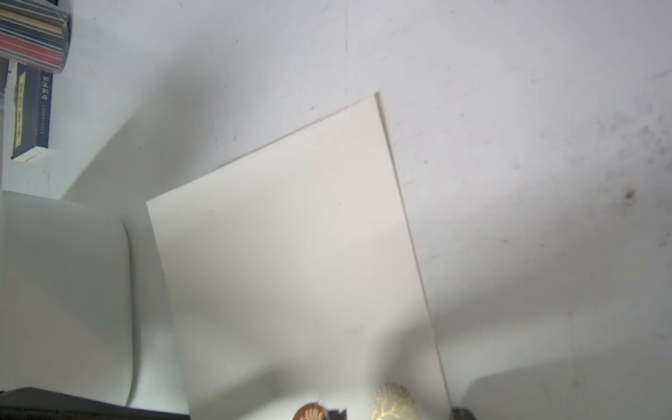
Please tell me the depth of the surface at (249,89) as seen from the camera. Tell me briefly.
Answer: Roughly 0.170 m.
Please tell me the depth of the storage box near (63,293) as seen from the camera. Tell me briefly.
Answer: Roughly 0.214 m.
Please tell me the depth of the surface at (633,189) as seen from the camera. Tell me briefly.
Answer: Roughly 0.067 m.
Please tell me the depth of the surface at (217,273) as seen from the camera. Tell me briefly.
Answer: Roughly 0.170 m.
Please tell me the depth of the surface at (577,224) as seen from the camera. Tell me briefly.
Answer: Roughly 0.073 m.
